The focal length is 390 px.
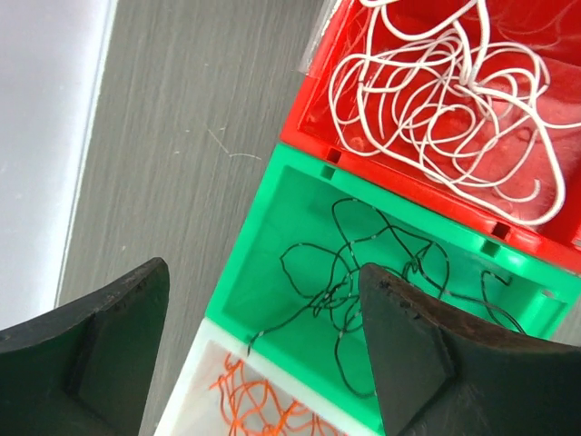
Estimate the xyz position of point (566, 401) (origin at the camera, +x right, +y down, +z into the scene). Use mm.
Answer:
(35, 24, 52)

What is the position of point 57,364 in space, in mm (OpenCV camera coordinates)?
(-43, 27, 69)

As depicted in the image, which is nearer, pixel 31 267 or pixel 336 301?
pixel 336 301

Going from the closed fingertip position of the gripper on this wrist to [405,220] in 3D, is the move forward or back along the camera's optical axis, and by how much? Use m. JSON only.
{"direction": "forward", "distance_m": 0.057}

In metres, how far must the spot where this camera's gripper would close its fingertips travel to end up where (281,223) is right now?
0.12

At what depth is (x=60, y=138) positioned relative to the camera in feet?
1.24

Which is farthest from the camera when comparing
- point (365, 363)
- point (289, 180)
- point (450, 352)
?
point (365, 363)

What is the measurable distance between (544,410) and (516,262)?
0.15 meters

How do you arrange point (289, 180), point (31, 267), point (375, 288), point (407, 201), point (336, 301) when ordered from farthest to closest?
1. point (31, 267)
2. point (336, 301)
3. point (289, 180)
4. point (407, 201)
5. point (375, 288)

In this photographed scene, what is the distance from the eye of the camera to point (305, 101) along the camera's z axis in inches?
8.71

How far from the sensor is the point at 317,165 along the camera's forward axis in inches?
8.68

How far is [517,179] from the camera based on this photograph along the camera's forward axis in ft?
0.82

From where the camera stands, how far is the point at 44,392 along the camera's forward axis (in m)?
0.06

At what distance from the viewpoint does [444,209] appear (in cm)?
19.8

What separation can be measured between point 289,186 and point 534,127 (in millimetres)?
154

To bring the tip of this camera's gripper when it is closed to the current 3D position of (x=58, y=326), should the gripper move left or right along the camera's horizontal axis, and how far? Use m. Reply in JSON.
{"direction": "left", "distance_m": 0.038}

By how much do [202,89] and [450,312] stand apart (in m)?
0.30

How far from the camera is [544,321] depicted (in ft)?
0.72

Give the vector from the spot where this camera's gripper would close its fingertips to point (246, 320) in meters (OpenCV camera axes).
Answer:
(-0.017, 0.046, 0.100)

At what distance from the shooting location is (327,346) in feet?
0.86

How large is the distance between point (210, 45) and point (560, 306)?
31.1cm

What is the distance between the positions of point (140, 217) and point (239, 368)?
0.18 metres

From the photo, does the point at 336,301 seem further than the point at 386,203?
Yes

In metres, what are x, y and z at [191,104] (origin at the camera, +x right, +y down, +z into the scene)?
(-0.087, -0.099, 0.340)

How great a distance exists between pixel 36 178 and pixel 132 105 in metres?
0.12

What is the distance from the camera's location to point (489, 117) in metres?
0.25
